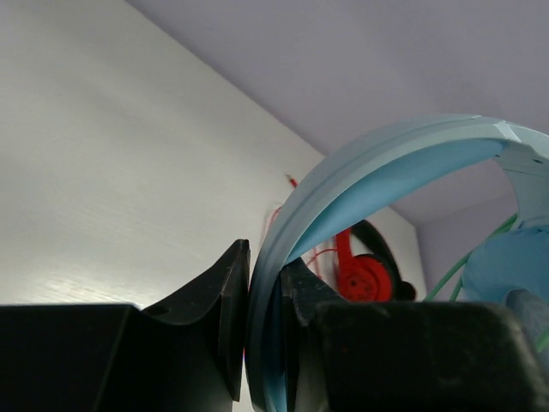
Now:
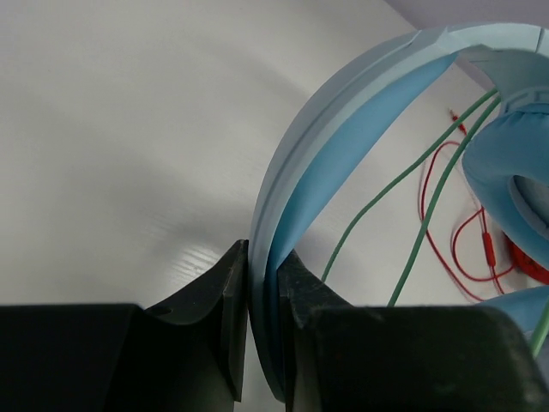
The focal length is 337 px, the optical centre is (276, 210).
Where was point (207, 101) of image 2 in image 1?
[46, 202]
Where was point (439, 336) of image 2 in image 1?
on the gripper
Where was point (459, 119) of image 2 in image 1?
[294, 182]
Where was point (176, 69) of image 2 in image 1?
[10, 174]
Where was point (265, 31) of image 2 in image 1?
[109, 123]
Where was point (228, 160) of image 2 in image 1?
[71, 257]
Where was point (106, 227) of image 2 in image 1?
out of view
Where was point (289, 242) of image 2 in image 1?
moved
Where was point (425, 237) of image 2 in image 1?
hidden
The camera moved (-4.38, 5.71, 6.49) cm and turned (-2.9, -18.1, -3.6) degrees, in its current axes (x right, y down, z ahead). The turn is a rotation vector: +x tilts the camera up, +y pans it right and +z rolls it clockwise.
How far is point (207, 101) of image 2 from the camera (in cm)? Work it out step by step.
Same point in image 1: (46, 202)
Lens distortion: small
Without the rotation = (46, 202) rotated by (2.9, 18.1, 3.6) degrees = (179, 178)
Disparity in y = 178 - 101 = 77 px
Pixels from centre = 178 - 210 = -32 px
Depth = (focal length · move down - pixels from centre · move ahead) / disparity = (337 · 5.71 - (-32) · 6.49) / 77 = (1924.27 - (-207.68)) / 77 = 2131.95 / 77 = 27.7 cm
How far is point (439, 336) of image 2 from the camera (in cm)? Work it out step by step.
Same point in image 1: it moves with the camera, so can't triangulate
Estimated depth ≈ 3.2 cm
